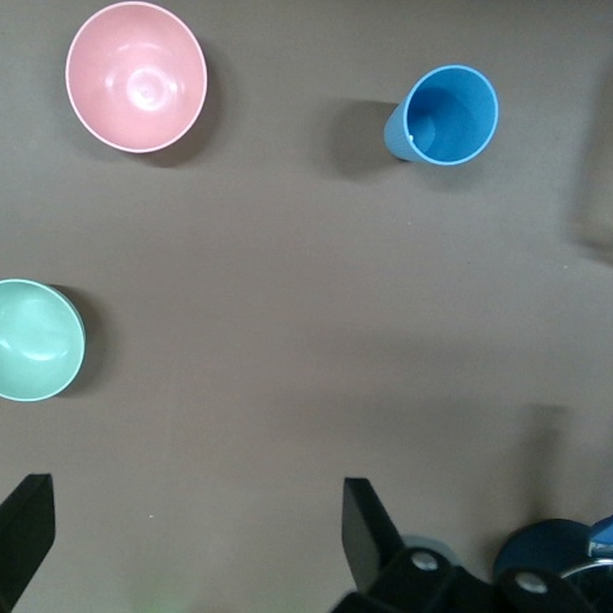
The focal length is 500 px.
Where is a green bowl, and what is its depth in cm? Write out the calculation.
Pixel: (21, 332)
Opposite edges: (21, 280), (21, 400)
Apparent size = 400 - 280 = 120 px
True size ≈ 13.4 cm
Depth = focal length * true size / apparent size = 500 * 13.4 / 120 = 55.8 cm
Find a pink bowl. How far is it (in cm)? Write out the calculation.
Pixel: (134, 69)
Opposite edges: (67, 77), (206, 77)
Apparent size = 206 - 67 = 139 px
True size ≈ 13.5 cm
Depth = focal length * true size / apparent size = 500 * 13.5 / 139 = 48.6 cm
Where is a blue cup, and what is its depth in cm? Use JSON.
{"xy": [446, 118], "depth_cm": 50.2}
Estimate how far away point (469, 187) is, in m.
0.544
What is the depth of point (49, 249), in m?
0.561
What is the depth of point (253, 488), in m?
0.620
